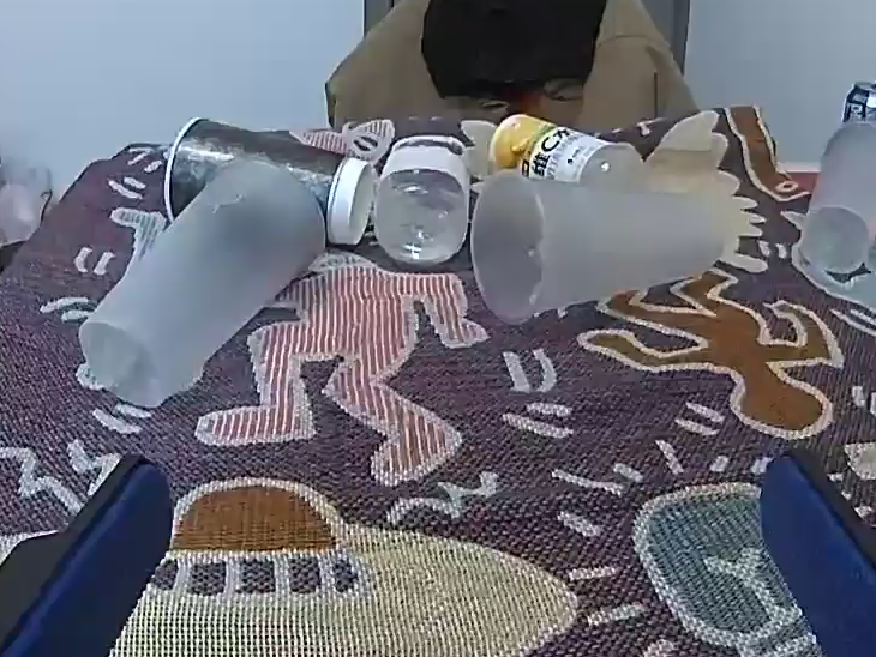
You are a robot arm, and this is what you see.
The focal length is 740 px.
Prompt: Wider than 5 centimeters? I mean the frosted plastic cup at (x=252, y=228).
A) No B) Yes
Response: B) Yes

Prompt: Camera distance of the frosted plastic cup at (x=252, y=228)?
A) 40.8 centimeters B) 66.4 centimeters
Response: A) 40.8 centimeters

